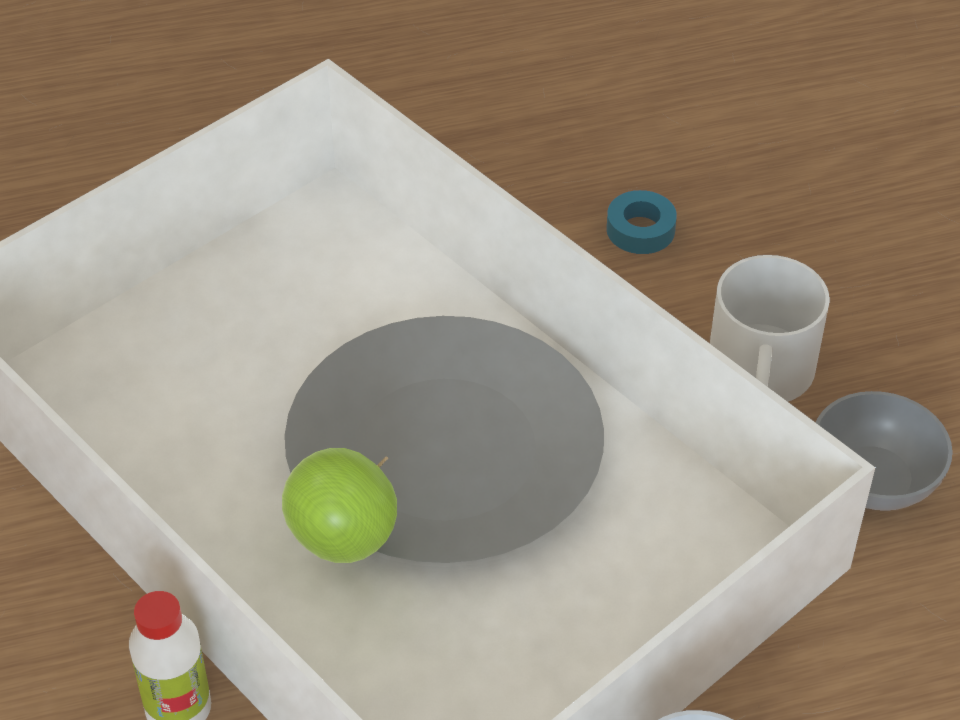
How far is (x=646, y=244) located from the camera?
1633 millimetres

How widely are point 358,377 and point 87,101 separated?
44.3 cm

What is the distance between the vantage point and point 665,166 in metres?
1.715

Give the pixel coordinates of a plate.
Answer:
(457, 431)

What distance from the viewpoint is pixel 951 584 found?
1.413 meters

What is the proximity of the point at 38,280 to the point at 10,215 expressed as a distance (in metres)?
0.170

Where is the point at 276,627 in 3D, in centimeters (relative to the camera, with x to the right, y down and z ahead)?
(-14.7, 19.3, 138.3)

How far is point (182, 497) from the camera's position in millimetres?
1462

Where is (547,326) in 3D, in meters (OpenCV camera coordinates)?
(0.055, -0.027, 1.567)

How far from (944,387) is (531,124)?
0.456m

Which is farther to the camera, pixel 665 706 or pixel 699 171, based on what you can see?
pixel 699 171

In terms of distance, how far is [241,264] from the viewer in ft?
5.341

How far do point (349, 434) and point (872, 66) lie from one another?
658mm

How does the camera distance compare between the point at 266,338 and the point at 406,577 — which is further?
the point at 266,338

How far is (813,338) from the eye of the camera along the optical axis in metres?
1.487

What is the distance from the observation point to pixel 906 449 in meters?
1.486

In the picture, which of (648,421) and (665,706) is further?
(648,421)

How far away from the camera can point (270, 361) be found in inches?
61.20
